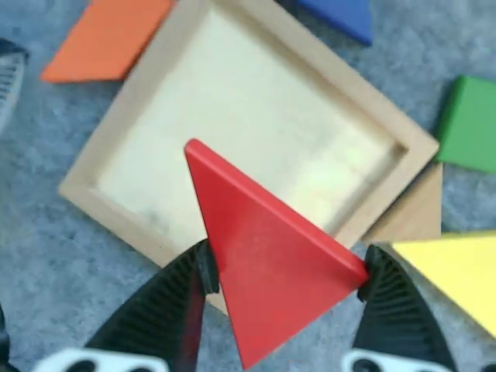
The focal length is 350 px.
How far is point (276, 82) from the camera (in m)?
0.15
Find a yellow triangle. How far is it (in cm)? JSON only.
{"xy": [457, 263], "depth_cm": 15.8}
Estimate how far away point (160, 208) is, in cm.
16.6
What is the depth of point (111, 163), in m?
0.16
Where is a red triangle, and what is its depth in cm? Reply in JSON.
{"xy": [284, 271], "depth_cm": 11.2}
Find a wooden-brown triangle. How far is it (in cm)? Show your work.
Pixel: (412, 218)
Edges: (398, 198), (437, 237)
Size in pixels = √((437 − 398)² + (237 − 198)²) = 55 px
Real size ≈ 2.4 cm
Depth = focal length × real size / size in pixels = 350 × 2.4 / 55 = 15.3 cm
